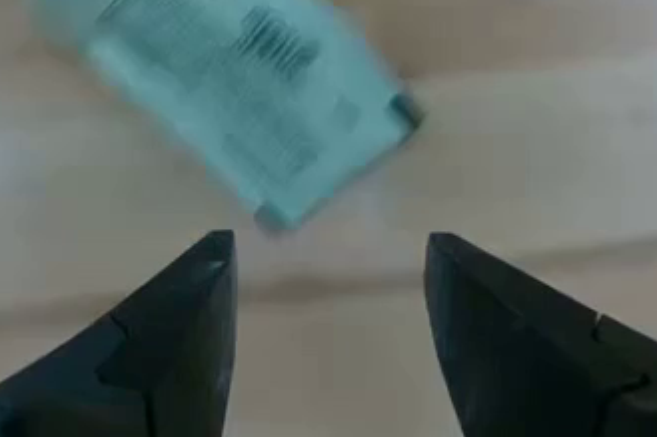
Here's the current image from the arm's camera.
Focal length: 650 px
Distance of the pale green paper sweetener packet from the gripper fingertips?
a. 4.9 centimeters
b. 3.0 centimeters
a

